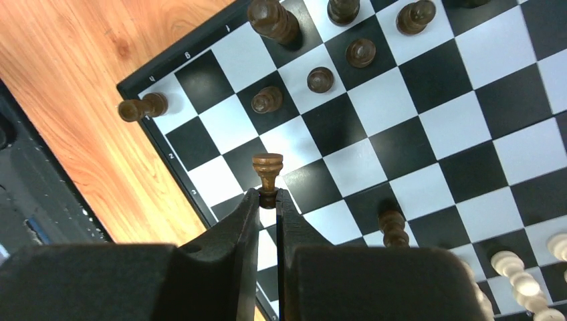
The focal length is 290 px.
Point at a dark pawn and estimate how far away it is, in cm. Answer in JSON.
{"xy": [134, 108], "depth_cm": 17.2}
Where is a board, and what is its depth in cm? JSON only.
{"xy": [432, 133], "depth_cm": 17.3}
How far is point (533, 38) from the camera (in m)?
0.150
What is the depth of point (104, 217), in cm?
26.5
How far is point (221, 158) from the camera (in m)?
0.205
